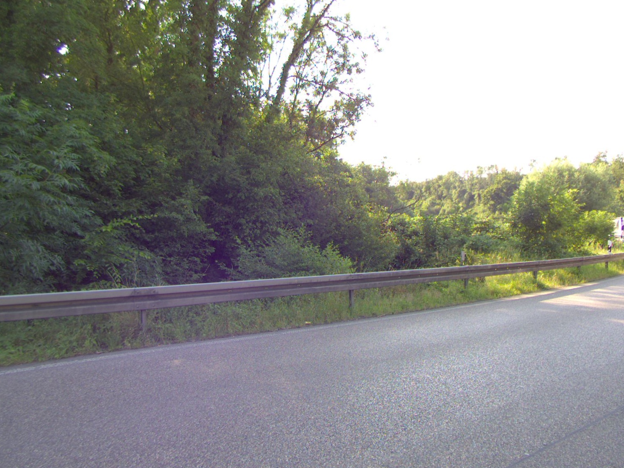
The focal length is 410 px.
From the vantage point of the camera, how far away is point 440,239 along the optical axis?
74.6 feet

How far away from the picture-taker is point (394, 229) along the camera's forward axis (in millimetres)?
22970

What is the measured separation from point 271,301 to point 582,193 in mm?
48280

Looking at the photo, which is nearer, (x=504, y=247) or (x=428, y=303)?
(x=428, y=303)

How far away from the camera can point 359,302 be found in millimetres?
8344

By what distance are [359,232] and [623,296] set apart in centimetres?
1028

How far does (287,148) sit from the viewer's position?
17.5 m

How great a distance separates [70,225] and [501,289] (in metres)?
10.6

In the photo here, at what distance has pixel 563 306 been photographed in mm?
8846

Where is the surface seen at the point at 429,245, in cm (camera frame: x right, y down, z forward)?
(629, 60, 2225)

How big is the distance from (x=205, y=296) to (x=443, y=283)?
706 centimetres

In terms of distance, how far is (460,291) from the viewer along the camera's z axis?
33.5ft

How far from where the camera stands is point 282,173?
63.8 feet

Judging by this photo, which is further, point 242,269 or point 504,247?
point 504,247

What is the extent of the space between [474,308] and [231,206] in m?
8.99

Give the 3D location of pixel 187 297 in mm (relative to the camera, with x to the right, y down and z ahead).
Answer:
(-1867, 911, 5965)

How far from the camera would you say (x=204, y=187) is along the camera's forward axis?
1396 cm

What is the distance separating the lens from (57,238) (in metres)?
8.76

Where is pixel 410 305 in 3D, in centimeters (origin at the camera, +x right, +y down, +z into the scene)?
(205, 144, 858)

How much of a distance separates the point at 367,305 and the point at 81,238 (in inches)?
250

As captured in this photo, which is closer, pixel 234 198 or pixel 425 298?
pixel 425 298

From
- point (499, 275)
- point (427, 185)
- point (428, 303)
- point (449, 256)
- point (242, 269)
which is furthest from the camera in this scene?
point (427, 185)

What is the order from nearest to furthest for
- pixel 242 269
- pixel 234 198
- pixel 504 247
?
pixel 242 269, pixel 234 198, pixel 504 247
